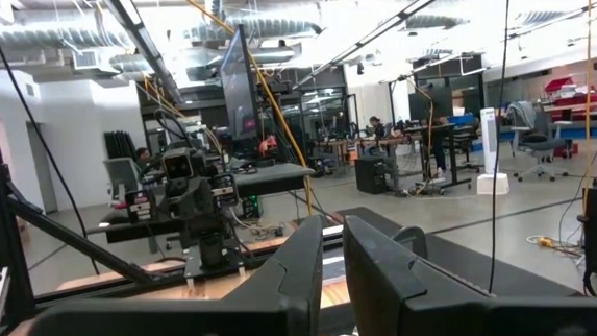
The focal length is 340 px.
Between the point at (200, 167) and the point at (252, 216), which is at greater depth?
The point at (252, 216) is more distant.
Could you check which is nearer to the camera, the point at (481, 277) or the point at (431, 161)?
The point at (481, 277).
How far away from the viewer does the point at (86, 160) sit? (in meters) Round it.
Estimated at 4.7 metres.
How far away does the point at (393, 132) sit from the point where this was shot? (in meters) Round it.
The point at (393, 132) sits about 4.6 metres away.
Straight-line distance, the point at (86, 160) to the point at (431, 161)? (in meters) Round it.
Roughly 4.7 metres.
